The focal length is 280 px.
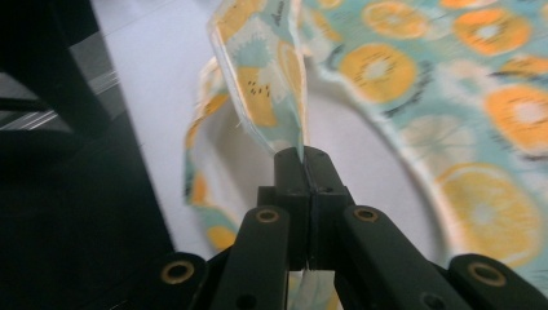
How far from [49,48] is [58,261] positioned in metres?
0.308

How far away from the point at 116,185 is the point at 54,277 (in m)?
0.080

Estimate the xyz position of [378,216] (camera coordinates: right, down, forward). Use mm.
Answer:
(27, 16, 72)

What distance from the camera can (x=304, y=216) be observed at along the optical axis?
8.0 centimetres

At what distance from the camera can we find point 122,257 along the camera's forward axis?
226 mm

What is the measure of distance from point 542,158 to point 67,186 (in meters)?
0.347

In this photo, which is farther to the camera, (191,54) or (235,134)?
(191,54)

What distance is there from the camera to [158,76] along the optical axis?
0.800 feet

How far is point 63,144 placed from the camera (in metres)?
0.278

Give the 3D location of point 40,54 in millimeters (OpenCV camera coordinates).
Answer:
(-315, -135, 377)

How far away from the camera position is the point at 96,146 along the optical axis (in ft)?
0.898

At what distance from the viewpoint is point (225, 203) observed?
0.605 feet

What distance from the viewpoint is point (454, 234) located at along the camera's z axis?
0.472 feet

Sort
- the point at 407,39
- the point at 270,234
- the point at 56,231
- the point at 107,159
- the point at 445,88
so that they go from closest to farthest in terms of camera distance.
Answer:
the point at 270,234 → the point at 445,88 → the point at 407,39 → the point at 56,231 → the point at 107,159

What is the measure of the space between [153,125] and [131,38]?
0.114 metres

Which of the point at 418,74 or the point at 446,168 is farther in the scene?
the point at 418,74

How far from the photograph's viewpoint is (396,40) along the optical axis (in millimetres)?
204

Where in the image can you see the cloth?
(272, 83)
